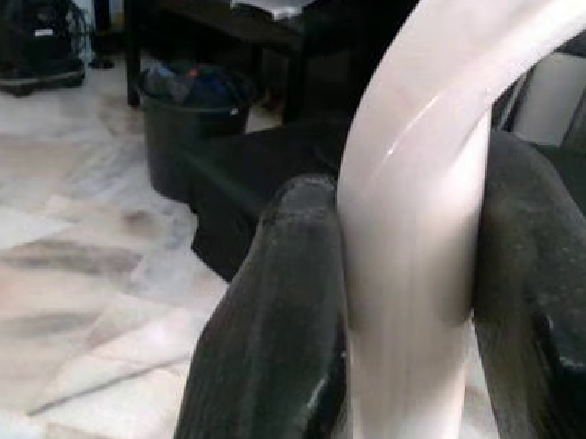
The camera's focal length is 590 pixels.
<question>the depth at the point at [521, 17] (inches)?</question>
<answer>approximately 2.4 inches</answer>
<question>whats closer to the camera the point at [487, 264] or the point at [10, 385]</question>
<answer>the point at [487, 264]</answer>
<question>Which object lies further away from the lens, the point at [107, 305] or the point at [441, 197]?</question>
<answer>the point at [107, 305]</answer>
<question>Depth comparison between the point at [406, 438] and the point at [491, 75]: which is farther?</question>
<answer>the point at [406, 438]</answer>
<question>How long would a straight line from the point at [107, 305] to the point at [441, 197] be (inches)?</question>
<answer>approximately 43.9 inches</answer>
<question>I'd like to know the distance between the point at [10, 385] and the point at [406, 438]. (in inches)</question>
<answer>approximately 39.3 inches</answer>
